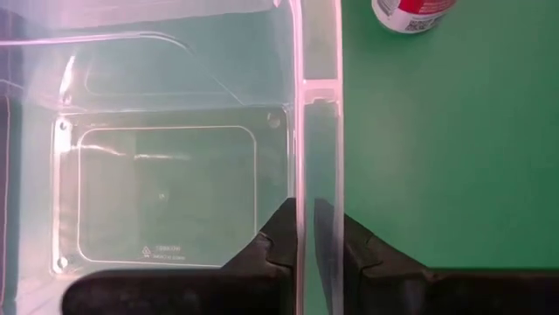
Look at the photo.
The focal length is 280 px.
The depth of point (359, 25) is 20.9 cm.
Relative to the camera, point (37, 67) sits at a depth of 23.9 cm.
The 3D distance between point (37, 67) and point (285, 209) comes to 27.2 cm.
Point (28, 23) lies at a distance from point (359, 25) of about 27.6 cm.
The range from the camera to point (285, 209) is 9.3 cm.
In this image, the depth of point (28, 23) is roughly 23.9 cm.
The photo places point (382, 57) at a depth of 20.7 cm.
